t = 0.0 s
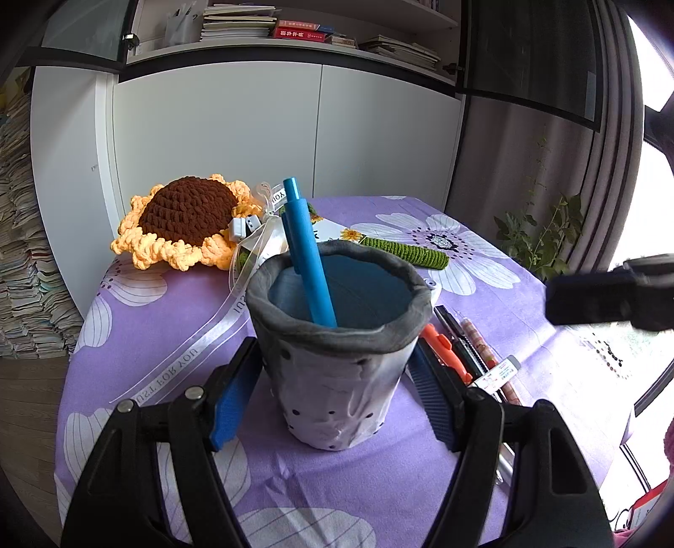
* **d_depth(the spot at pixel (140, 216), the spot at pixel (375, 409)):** 14.7 cm
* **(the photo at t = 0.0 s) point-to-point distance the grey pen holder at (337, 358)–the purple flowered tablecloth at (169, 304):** 21.4 cm
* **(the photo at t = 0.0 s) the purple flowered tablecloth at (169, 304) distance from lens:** 21.2 cm
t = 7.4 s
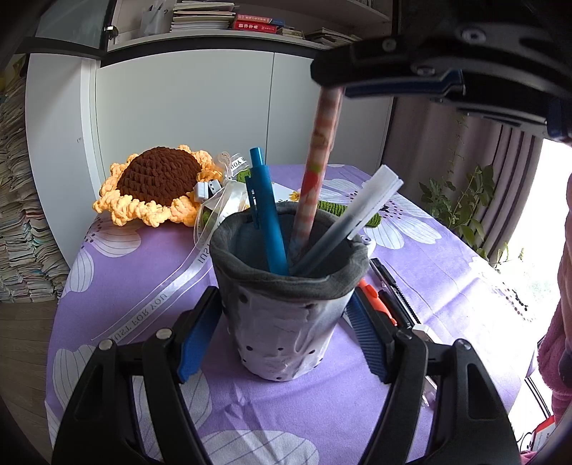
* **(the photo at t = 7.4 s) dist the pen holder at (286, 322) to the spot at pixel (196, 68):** 62.8 cm
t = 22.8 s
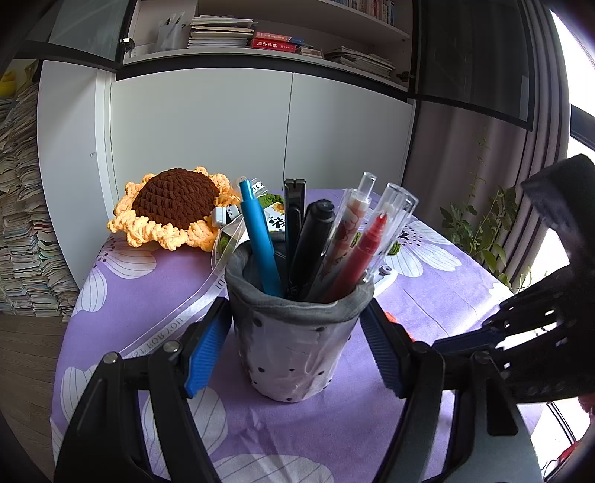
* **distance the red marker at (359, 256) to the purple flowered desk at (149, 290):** 21.9 cm
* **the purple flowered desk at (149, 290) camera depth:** 20.2 cm
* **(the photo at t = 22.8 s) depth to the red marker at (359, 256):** 9.3 cm
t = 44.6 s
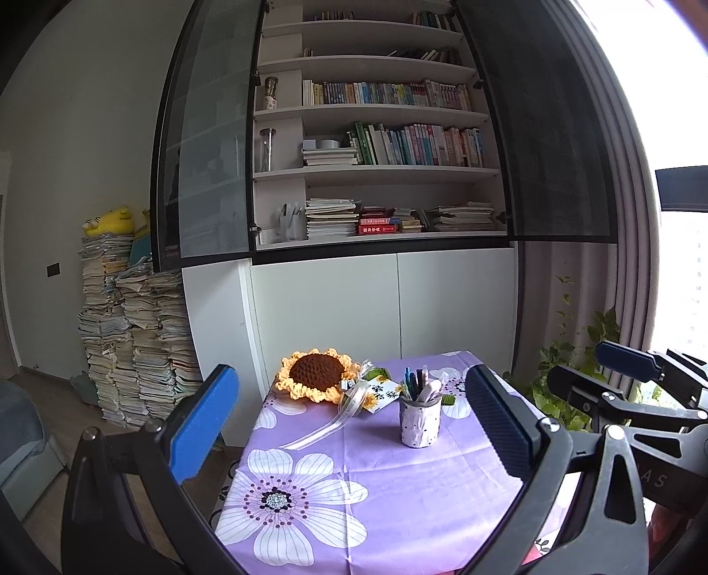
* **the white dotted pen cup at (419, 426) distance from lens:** 39.6 cm
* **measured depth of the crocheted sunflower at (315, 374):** 58.8 cm
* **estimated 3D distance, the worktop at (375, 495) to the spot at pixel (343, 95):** 134.3 cm
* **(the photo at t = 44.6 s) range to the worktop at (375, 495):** 30.7 cm
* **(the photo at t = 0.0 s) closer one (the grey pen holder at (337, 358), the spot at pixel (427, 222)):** the grey pen holder at (337, 358)
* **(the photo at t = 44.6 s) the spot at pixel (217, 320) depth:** 85.4 cm
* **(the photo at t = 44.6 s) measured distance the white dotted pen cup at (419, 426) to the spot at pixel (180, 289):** 95.6 cm
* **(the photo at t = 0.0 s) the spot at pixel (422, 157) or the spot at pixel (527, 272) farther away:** the spot at pixel (422, 157)
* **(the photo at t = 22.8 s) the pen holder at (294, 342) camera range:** 8.9 cm
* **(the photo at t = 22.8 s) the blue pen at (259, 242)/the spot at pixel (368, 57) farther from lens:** the spot at pixel (368, 57)
